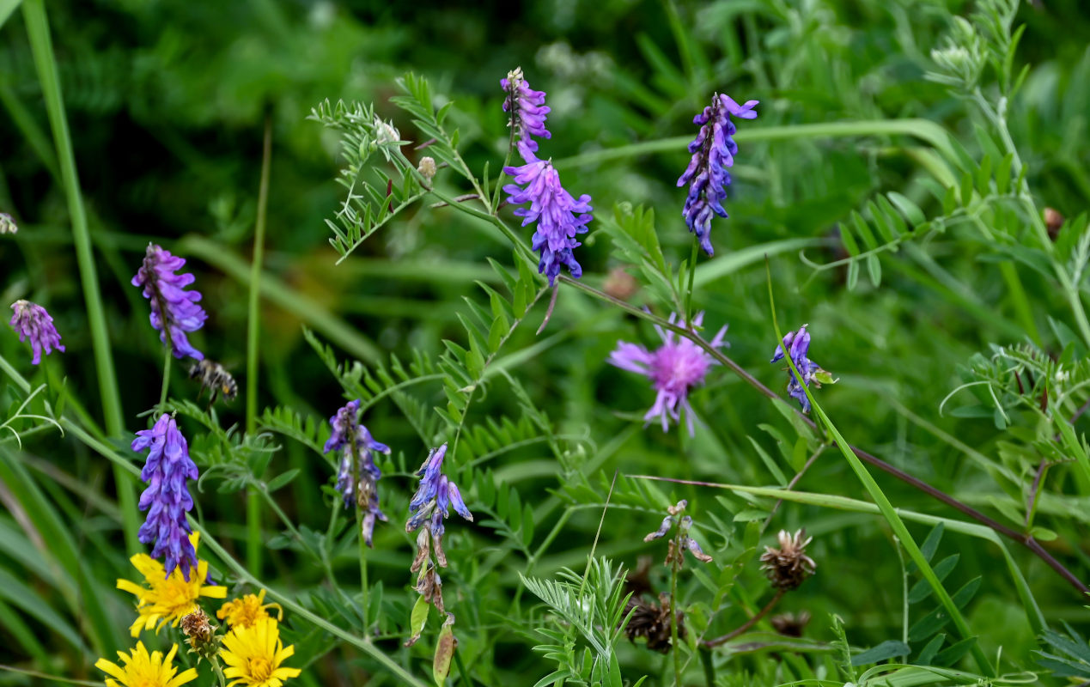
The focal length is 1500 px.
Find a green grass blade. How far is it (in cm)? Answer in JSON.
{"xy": [886, 505], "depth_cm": 37.5}
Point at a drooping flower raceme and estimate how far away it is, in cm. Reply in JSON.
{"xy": [432, 529], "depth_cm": 35.9}
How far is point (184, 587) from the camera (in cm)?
39.3
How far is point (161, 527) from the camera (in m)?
0.37
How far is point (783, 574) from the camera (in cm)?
40.3
